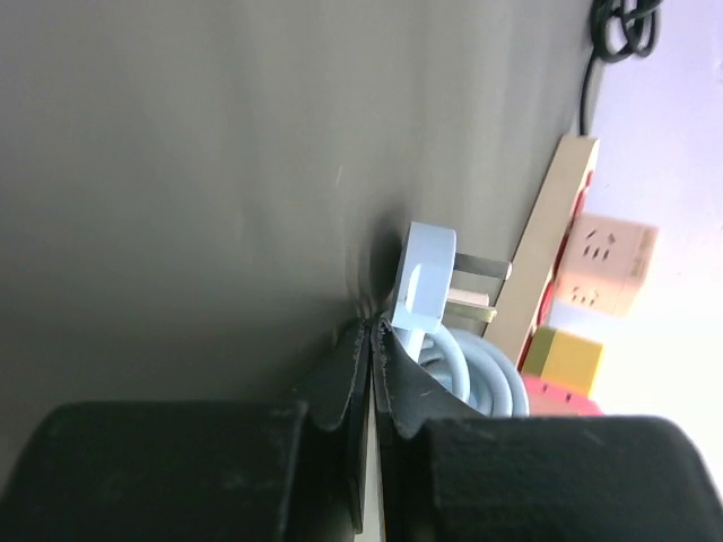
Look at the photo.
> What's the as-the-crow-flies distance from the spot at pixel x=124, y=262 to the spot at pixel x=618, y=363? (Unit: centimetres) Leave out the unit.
76
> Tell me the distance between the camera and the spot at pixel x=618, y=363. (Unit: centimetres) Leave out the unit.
68
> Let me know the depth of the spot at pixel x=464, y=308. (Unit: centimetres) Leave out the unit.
17
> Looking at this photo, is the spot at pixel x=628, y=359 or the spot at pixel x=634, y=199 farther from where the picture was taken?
spot at pixel x=628, y=359
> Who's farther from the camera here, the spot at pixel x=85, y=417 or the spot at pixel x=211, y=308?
spot at pixel x=211, y=308
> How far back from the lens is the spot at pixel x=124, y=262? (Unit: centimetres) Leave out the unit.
7
